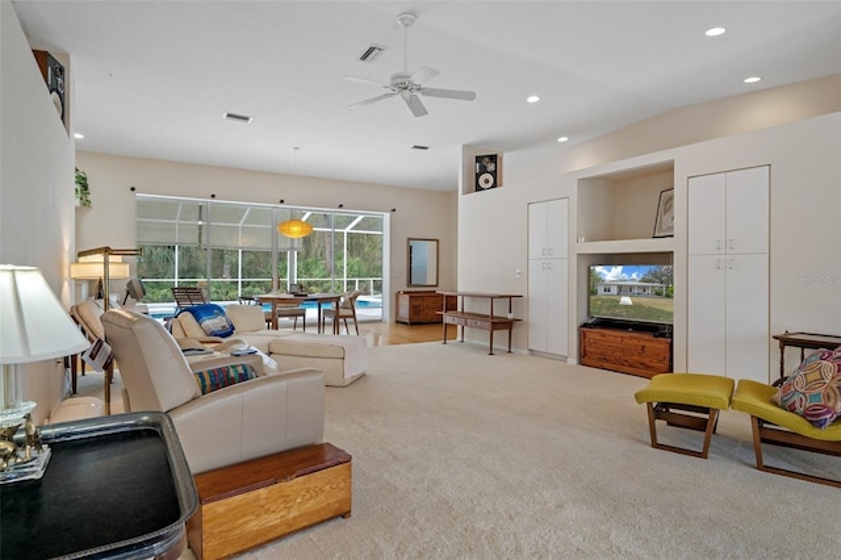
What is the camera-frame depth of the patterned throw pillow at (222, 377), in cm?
256.1
